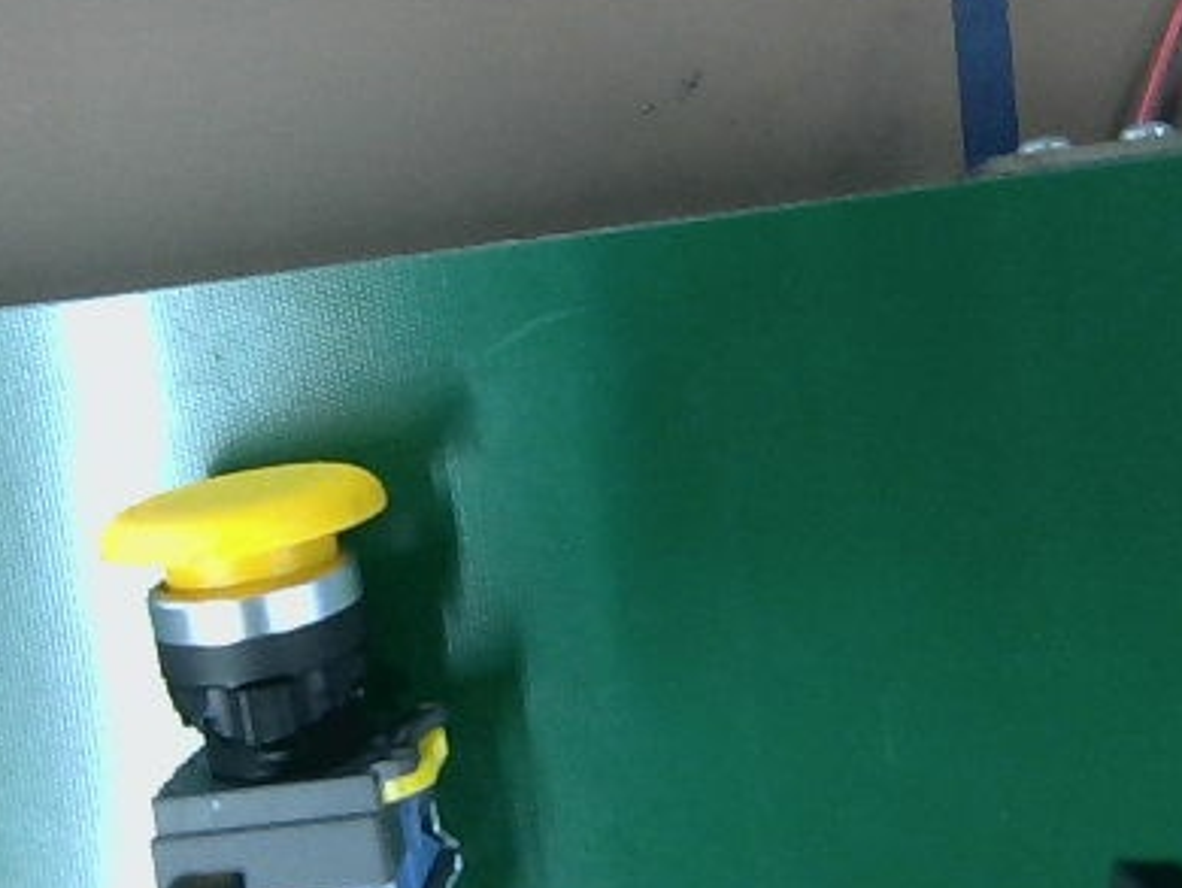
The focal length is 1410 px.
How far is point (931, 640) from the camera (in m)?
0.204
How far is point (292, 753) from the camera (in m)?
0.195
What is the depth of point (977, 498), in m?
0.202
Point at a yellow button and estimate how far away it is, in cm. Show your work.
Position in the image: (268, 525)
Edges: (103, 549), (379, 510)
Size in the image = √((379 - 103)² + (549 - 510)²) = 279 px
True size ≈ 3.8 cm
Depth = focal length · true size / size in the image = 1410 · 3.8 / 279 = 19.2 cm
